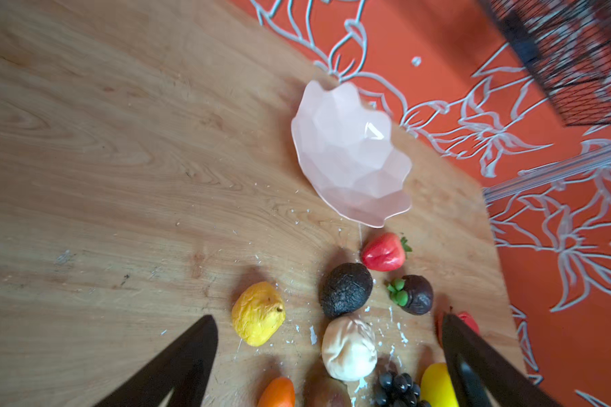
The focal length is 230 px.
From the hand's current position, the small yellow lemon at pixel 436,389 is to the right.
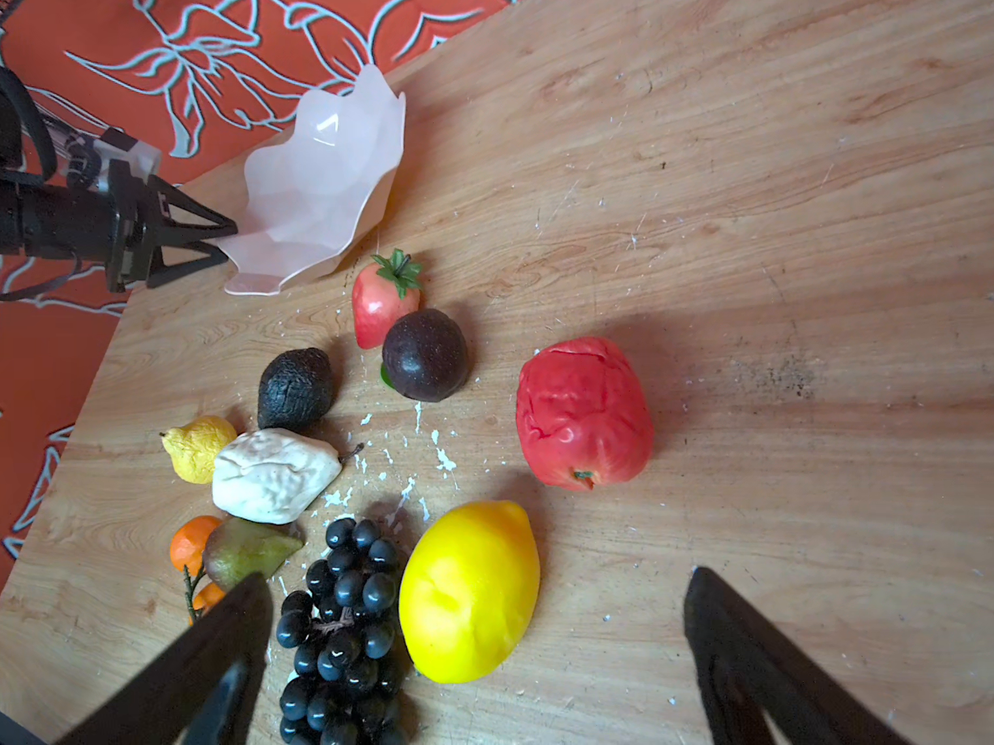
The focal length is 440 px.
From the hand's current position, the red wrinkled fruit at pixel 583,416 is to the right.
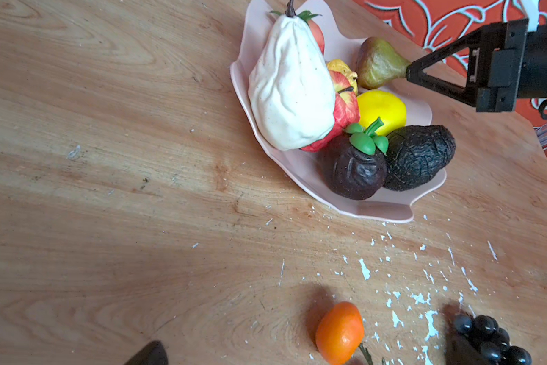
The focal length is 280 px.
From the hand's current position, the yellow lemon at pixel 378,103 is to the right.
